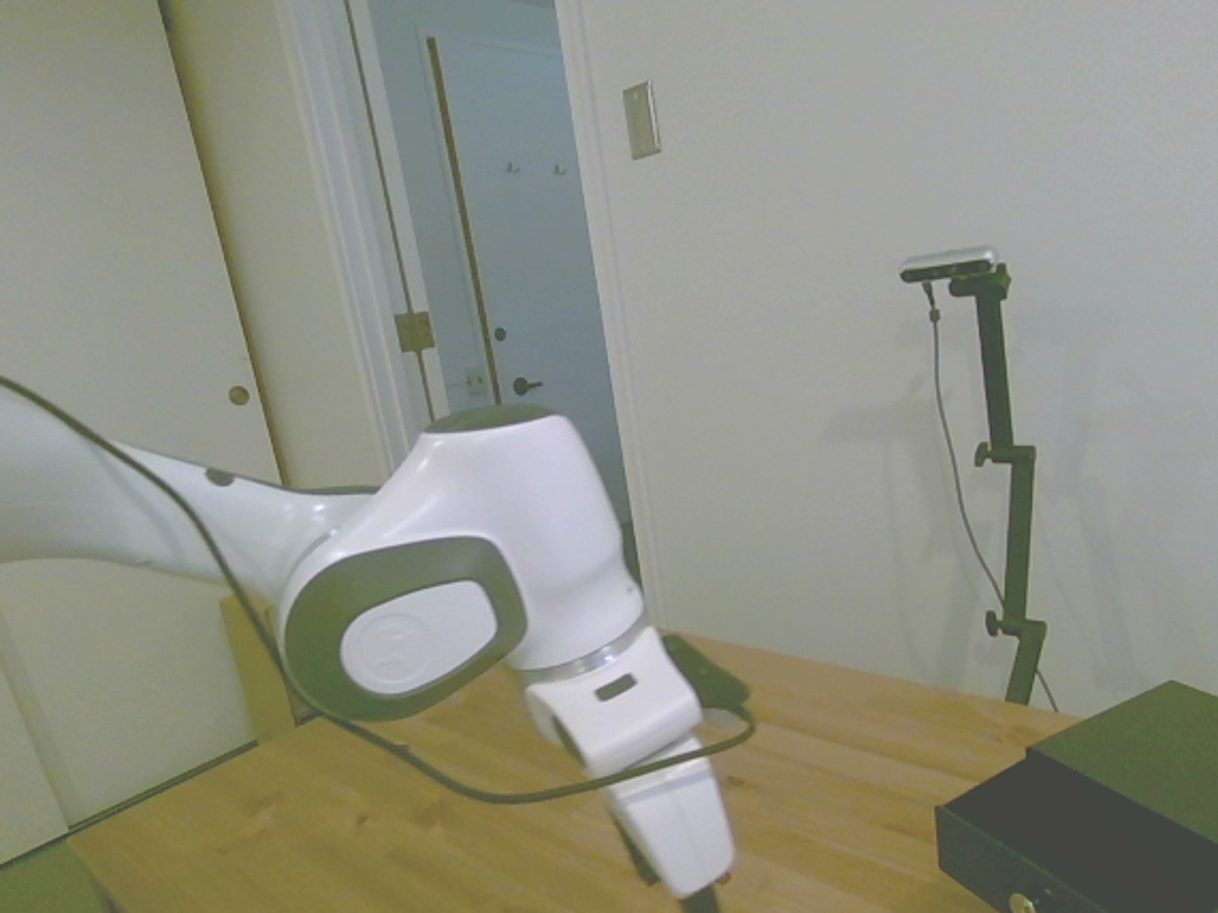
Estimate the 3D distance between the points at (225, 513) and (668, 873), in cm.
30.3
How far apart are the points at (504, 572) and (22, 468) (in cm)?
20.9
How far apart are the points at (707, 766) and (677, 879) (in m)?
0.057
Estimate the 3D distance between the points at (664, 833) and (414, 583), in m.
0.171
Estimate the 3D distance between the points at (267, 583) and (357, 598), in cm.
13.3
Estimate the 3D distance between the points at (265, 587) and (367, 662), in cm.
13.5
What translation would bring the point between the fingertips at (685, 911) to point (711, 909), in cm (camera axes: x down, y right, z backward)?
-3.0, 1.5, 6.0
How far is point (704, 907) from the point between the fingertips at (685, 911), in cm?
7.2
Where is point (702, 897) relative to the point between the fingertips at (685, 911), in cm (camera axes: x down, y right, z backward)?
-4.1, 1.0, 6.7
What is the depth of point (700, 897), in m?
0.478
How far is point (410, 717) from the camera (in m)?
0.404
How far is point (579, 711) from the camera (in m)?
0.426
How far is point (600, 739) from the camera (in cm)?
40.9
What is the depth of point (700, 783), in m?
0.418
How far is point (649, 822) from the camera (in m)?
0.408
